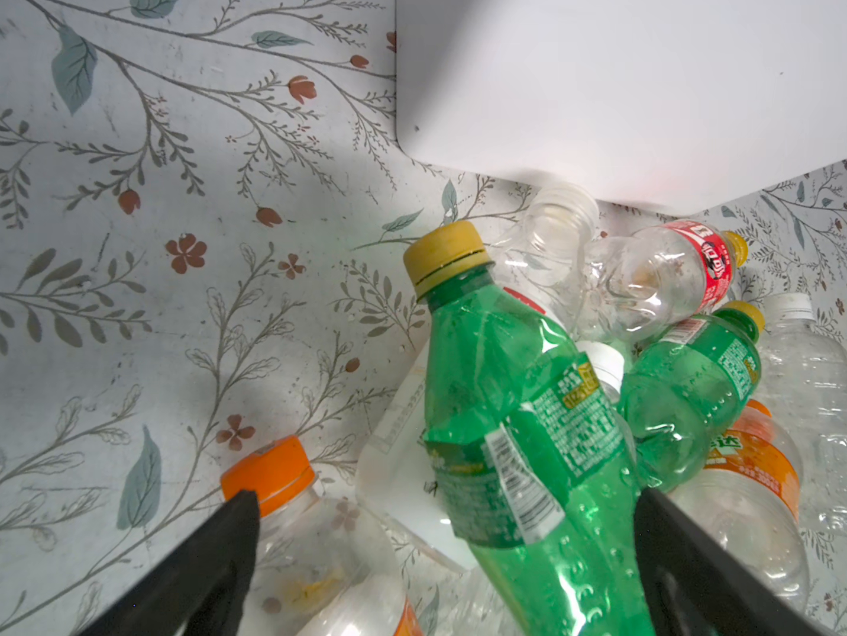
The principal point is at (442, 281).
> Give the position of the green bottle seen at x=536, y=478 in the camera frame (x right, y down, z forward), in millimetres.
(29, 56, 124)
